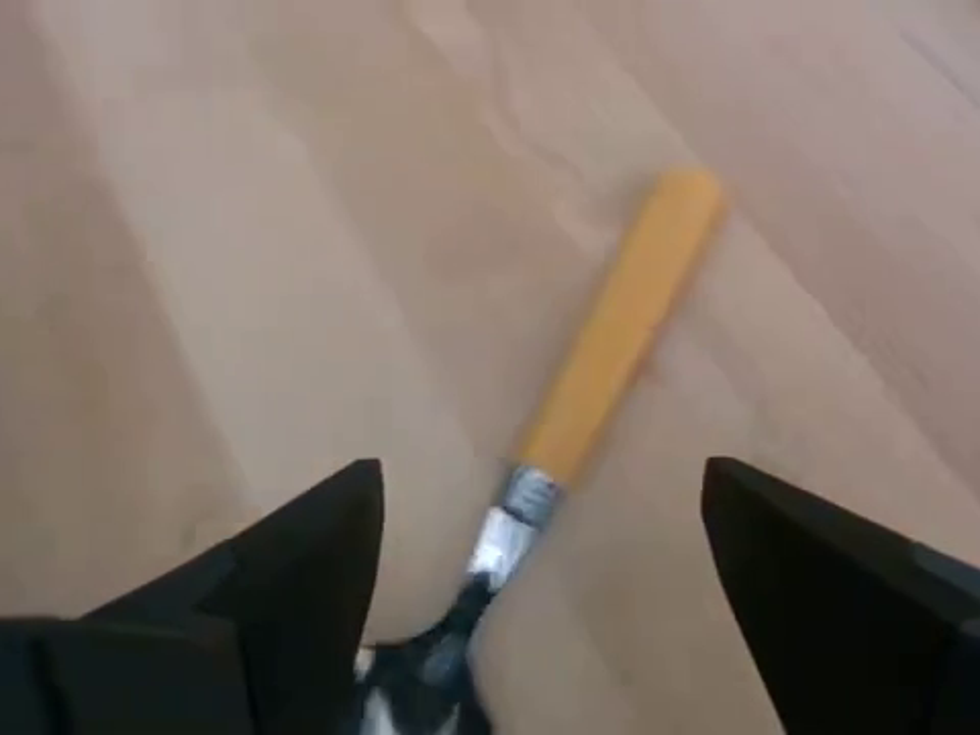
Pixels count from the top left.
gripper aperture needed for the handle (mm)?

16 millimeters

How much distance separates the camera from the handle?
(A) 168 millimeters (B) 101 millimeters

A

